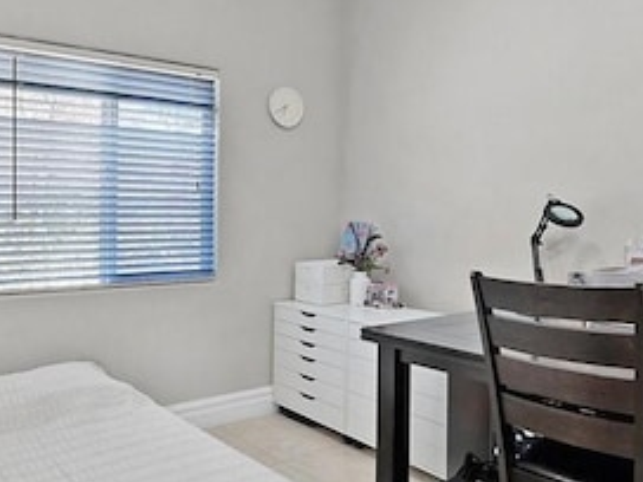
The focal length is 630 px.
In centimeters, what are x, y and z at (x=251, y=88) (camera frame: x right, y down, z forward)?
(-40, -85, 345)

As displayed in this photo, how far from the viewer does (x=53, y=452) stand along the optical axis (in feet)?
6.53

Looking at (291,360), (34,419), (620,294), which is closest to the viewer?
(620,294)

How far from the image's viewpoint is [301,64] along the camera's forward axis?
367 cm

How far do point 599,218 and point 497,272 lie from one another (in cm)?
54

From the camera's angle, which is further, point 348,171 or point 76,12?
point 348,171

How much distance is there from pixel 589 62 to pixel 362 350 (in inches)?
63.5

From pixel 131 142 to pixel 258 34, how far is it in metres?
0.99

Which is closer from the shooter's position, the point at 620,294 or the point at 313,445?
the point at 620,294

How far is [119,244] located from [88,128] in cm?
58

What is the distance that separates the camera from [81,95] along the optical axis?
2.87 meters

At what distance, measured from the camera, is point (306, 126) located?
3.71 metres

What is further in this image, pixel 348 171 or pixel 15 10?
pixel 348 171

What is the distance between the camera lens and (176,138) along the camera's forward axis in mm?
3195

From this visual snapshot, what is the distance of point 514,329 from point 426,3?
7.17ft

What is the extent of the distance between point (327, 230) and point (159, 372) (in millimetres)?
1317

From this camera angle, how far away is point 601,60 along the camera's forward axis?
104 inches

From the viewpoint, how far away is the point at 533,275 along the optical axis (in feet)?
9.41

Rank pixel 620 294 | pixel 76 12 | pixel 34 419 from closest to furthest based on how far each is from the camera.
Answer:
pixel 620 294 < pixel 34 419 < pixel 76 12

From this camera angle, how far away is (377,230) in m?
3.63

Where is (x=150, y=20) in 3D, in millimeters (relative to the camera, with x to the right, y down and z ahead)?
(-860, -1101, 3049)

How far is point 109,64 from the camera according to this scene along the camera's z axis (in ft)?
9.63

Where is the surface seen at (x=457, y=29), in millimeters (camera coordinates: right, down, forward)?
(674, -1073, 3203)
